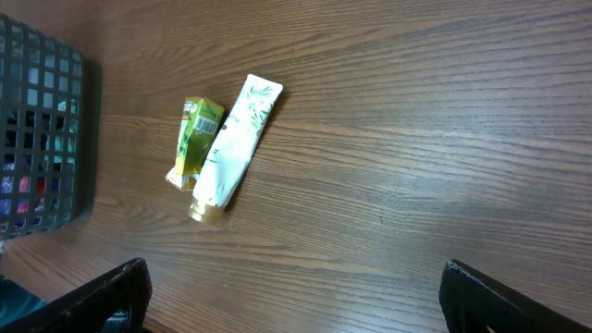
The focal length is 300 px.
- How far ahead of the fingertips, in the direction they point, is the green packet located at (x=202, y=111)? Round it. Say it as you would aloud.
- thirty-four centimetres
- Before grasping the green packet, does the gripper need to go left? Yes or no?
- yes
